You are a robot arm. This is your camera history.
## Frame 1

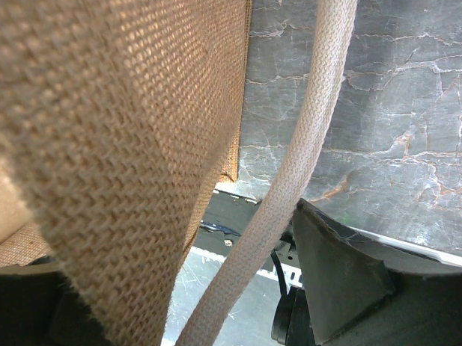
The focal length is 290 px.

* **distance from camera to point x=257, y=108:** 28cm
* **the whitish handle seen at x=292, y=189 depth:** 11cm
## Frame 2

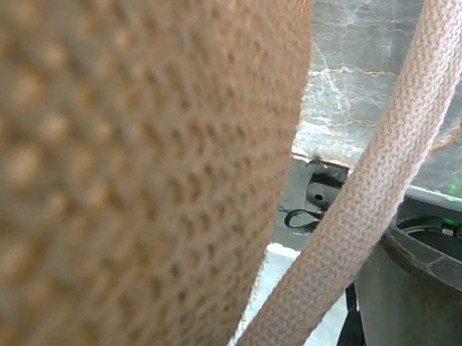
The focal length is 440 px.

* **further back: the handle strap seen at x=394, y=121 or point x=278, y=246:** point x=278, y=246
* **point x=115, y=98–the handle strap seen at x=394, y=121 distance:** 7cm
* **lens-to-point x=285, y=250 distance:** 40cm
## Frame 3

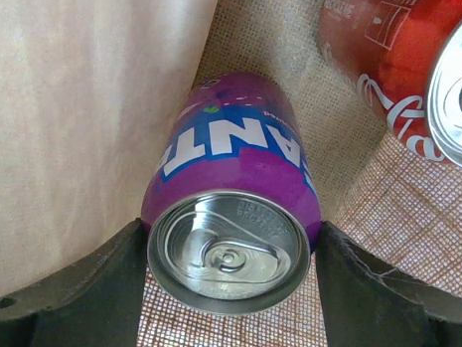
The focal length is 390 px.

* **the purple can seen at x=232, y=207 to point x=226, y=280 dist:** 3cm
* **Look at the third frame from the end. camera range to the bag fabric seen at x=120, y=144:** 6cm
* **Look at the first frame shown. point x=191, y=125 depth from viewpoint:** 11cm
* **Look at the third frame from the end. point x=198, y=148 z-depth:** 11cm
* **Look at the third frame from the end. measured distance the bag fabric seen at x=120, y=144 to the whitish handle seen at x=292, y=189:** 7cm
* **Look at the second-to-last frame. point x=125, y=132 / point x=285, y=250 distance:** 35cm
